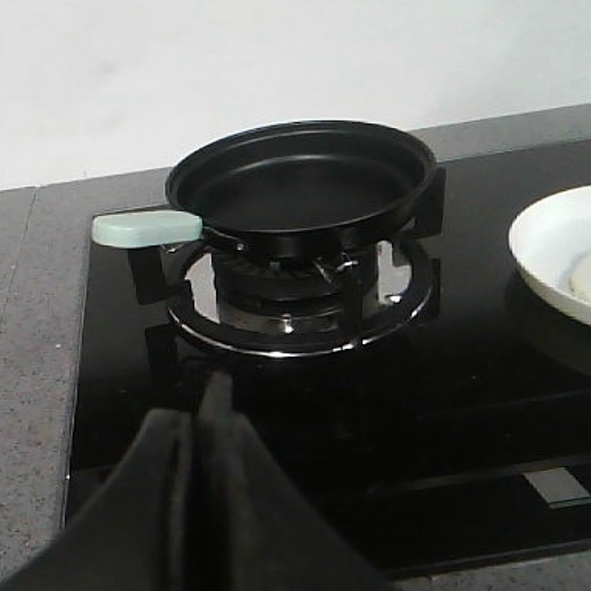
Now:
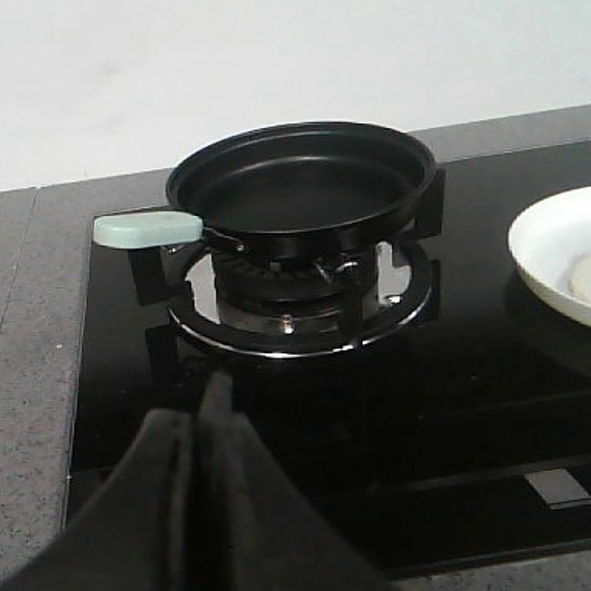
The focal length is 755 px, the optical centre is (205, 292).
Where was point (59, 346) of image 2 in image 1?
[58, 345]
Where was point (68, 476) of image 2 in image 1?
[67, 476]
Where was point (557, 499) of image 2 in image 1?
[558, 498]
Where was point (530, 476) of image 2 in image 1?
[530, 475]
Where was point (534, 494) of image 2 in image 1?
[534, 493]
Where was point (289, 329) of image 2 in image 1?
[289, 328]
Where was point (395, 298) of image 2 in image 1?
[396, 297]
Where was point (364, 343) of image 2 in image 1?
[365, 342]
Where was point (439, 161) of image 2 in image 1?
[439, 160]
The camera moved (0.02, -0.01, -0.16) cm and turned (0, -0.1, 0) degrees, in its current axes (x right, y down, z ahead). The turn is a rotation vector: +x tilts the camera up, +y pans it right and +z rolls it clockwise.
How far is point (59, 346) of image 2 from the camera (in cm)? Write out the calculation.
In image 1: (58, 345)
Lens distortion: small
Corrected for the turn = (58, 345) rotated by (0, 0.1, 0) degrees = (59, 345)
Disparity in y = 345 - 346 = -1 px, too small to triangulate
Depth ≈ 50.6 cm
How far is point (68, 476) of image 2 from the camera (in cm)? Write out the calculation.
In image 1: (67, 476)
Lens distortion: small
Corrected for the turn = (67, 476) rotated by (0, 0.1, 0) degrees = (68, 476)
Disparity in x = 68 - 68 = 0 px, too small to triangulate
Depth ≈ 39.0 cm
